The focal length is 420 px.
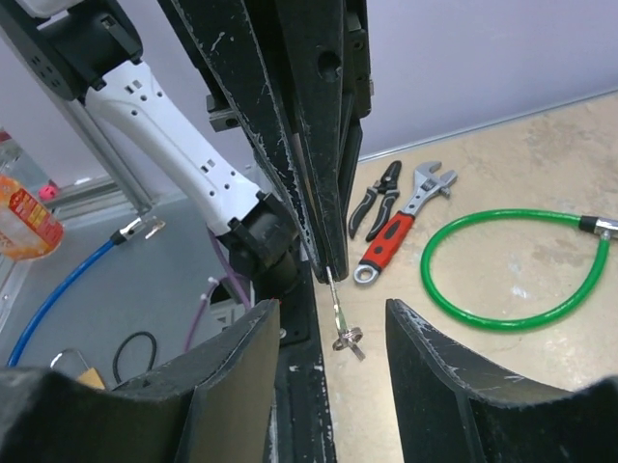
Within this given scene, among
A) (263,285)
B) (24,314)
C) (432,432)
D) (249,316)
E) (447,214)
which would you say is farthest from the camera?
(24,314)

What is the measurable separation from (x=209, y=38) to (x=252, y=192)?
1.157ft

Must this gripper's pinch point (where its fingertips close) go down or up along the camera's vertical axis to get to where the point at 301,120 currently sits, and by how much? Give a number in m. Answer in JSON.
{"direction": "up", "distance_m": 0.066}

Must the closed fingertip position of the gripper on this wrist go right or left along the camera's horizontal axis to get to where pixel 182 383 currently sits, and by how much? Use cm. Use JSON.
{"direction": "left", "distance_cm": 2.9}

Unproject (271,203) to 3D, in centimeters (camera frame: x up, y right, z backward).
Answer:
(3.3, -4.2, -49.1)

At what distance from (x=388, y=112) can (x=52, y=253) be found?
0.659m

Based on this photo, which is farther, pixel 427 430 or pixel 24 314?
pixel 24 314

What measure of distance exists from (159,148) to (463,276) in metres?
0.388

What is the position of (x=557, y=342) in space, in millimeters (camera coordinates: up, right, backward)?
(-121, 270, -433)

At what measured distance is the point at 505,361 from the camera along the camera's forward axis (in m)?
0.437

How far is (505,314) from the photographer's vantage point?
47.2cm

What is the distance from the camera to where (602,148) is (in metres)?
0.603

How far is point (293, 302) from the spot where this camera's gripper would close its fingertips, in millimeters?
416

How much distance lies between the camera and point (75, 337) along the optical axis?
626 mm

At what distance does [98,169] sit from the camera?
38.84 inches

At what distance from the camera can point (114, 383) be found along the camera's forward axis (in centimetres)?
55.0

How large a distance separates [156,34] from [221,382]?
2.176 feet

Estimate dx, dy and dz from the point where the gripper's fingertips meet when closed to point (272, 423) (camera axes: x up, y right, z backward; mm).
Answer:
(-183, -47, -310)

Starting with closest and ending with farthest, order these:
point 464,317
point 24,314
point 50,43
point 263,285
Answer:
point 50,43, point 464,317, point 263,285, point 24,314

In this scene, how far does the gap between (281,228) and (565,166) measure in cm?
43.8

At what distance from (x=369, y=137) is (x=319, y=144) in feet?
2.163

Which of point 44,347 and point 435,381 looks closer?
point 435,381

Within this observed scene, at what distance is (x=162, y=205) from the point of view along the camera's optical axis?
79.4 centimetres

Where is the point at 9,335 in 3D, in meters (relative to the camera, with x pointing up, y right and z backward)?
(-0.160, -0.461, -0.668)

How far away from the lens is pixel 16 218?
0.714 meters

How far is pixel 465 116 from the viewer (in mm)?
764

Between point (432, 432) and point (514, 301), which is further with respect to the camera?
point (514, 301)
